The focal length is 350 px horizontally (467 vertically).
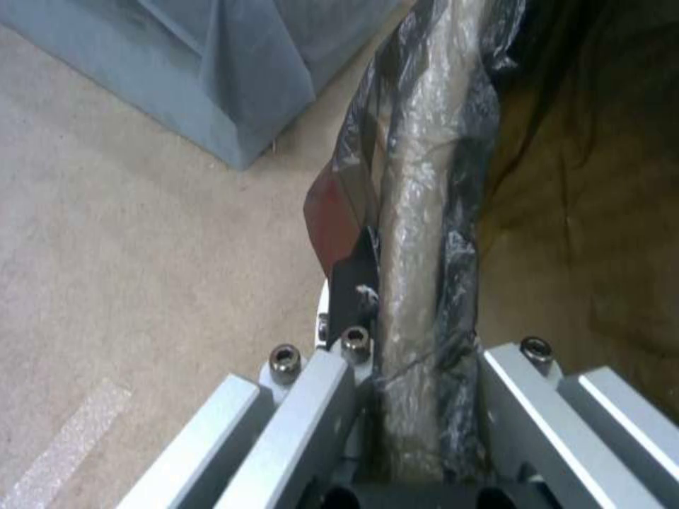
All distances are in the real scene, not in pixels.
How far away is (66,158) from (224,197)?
30.1 cm

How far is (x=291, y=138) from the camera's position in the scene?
27.95 inches

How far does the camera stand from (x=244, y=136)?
1.945 feet

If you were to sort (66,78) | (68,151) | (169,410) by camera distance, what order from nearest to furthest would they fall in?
(169,410)
(68,151)
(66,78)

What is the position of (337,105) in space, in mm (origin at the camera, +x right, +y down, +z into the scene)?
(-4, -260, 783)

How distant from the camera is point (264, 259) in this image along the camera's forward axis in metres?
0.558

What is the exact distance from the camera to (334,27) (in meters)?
0.626

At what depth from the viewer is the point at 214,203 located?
60.4 cm

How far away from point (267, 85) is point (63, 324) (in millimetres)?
376

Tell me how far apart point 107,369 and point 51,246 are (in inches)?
8.09

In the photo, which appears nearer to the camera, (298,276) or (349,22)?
(298,276)

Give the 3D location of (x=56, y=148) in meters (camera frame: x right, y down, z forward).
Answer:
(-0.526, -0.154, 0.635)

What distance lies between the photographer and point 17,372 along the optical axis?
0.430m

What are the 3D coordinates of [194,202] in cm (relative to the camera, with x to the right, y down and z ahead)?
(-25.3, -7.4, 60.1)

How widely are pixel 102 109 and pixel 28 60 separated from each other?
23.3 centimetres

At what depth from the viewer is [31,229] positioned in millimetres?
540

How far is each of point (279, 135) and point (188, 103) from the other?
0.177m

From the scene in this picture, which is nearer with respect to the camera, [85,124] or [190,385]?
[190,385]

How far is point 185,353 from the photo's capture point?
46.7cm

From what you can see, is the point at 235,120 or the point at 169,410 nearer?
the point at 169,410

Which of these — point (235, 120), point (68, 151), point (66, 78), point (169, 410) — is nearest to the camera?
point (169, 410)

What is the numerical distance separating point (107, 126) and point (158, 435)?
505 mm

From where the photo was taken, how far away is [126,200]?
588 mm
